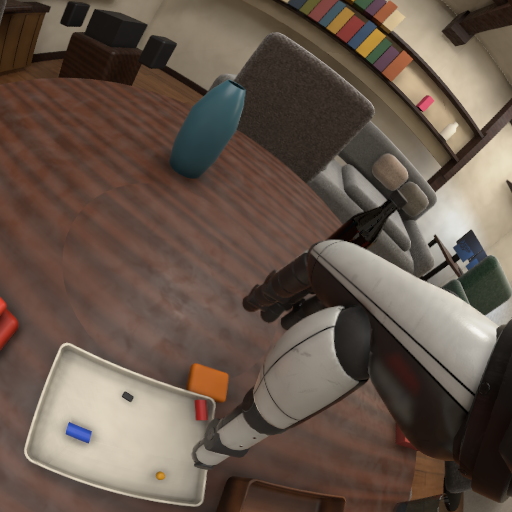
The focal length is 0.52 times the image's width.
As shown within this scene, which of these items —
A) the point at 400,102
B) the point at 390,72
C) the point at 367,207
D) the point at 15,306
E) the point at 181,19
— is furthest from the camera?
the point at 181,19

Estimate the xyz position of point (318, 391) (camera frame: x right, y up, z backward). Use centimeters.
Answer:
(2.5, -5.5, -9.7)

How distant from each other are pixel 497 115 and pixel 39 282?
399.1 cm

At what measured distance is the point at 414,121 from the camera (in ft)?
7.972

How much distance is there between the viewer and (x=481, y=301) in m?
1.968

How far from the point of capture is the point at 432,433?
0.182 feet

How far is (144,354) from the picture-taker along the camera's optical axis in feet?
0.903

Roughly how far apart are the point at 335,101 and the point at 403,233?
153.4cm

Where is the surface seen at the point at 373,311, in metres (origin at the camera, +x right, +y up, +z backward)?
(0.044, -0.021, -0.092)

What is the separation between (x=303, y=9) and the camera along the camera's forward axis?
6.048 ft

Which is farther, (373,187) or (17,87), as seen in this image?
(373,187)

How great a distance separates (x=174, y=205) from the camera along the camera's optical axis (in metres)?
0.454

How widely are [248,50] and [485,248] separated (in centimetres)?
475.6

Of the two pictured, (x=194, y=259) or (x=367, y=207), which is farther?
(x=367, y=207)

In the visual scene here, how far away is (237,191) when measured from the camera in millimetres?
606

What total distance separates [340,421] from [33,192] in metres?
0.606

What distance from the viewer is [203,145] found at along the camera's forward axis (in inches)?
18.19

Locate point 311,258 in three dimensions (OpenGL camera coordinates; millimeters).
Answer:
(34, -2, -159)

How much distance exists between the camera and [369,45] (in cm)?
191.4

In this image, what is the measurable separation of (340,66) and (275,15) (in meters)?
1.016

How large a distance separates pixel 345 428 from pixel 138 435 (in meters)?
0.333

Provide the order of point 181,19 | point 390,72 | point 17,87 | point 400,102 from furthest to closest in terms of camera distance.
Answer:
point 181,19
point 400,102
point 390,72
point 17,87

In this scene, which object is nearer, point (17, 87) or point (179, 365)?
point (179, 365)
